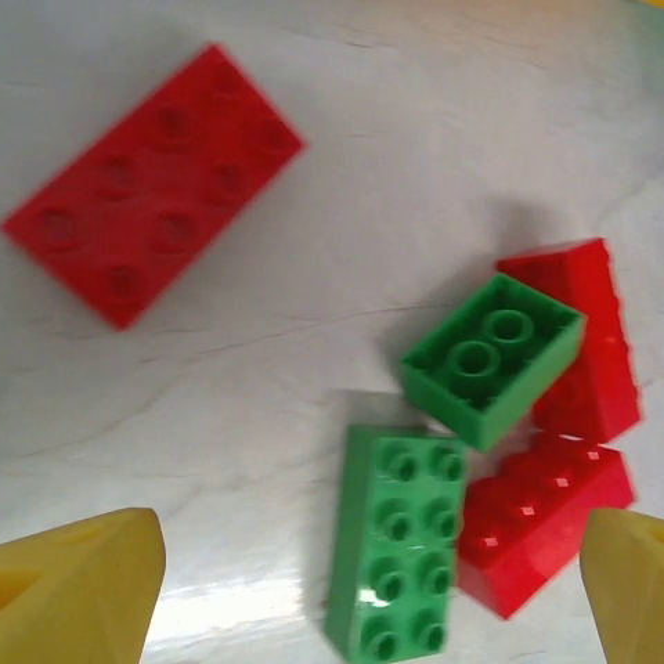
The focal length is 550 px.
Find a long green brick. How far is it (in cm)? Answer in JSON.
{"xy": [399, 522], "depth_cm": 14.9}
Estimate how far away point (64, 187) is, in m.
0.110
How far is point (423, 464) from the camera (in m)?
0.153
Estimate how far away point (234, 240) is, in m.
0.146
